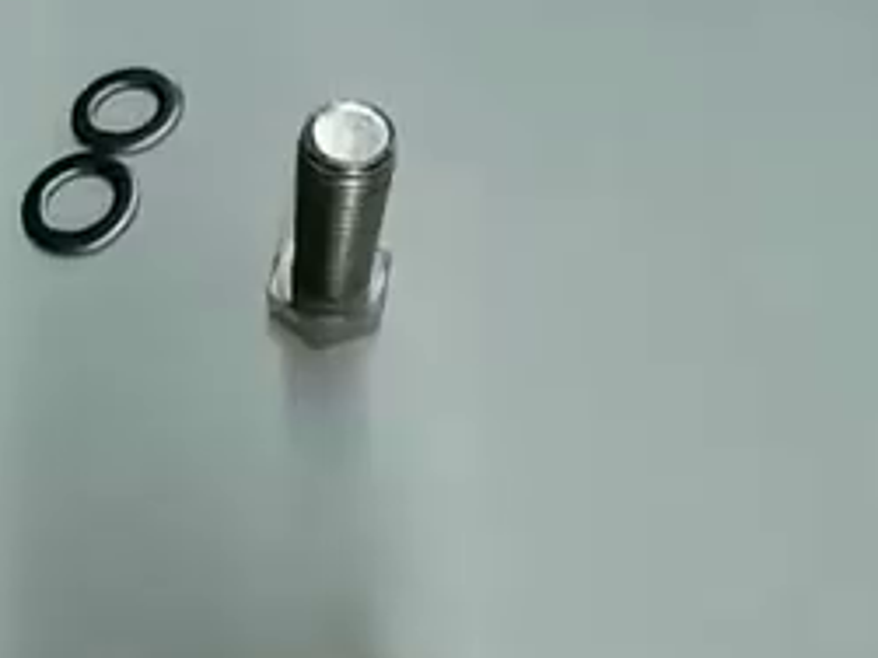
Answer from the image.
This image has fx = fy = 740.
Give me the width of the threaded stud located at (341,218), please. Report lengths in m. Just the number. 0.019
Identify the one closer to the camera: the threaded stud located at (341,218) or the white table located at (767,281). threaded stud
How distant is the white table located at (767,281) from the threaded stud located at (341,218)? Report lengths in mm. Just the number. 152
